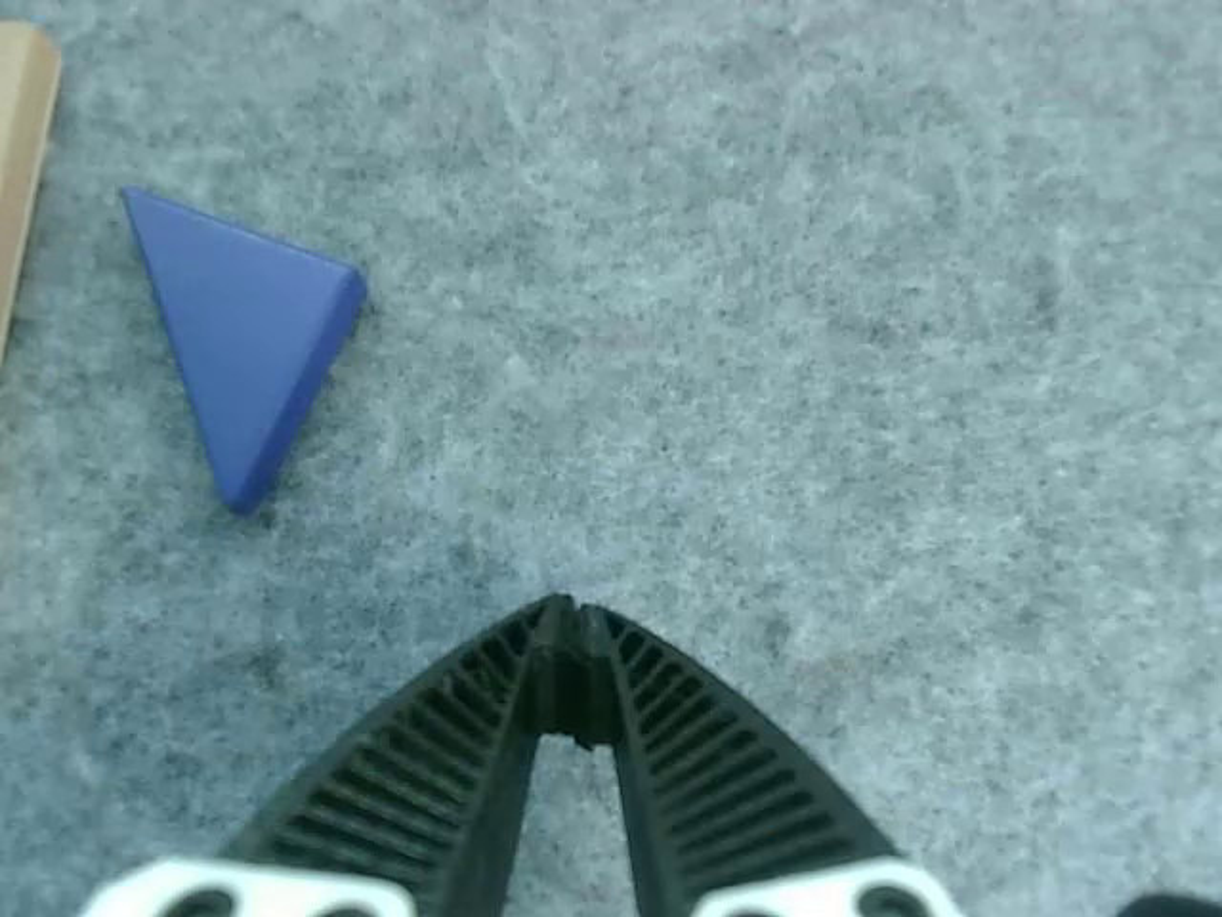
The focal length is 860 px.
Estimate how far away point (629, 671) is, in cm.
11.0
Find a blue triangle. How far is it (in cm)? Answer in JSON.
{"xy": [256, 310], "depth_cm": 14.9}
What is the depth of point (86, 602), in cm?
14.7
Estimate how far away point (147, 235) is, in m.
0.153
